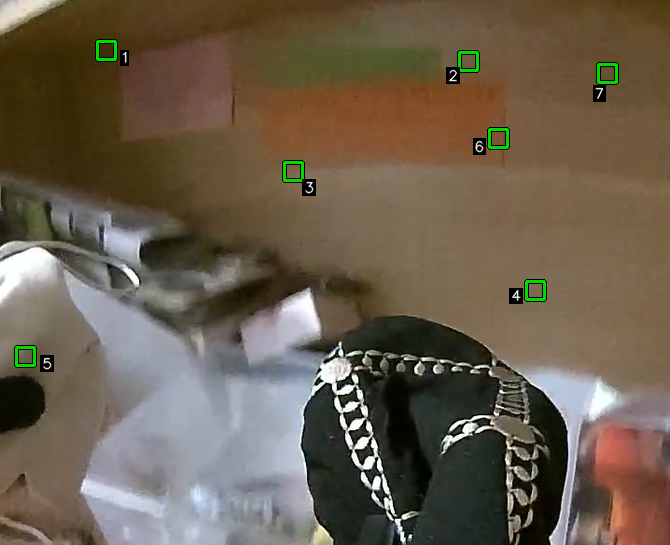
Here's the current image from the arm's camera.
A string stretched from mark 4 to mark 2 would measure 7 in.
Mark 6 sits 15 in from the camera.
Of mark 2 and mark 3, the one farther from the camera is mark 3.
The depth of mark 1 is 21 in.
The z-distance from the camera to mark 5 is 8 in.
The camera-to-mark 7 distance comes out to 13 in.
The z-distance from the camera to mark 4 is 16 in.
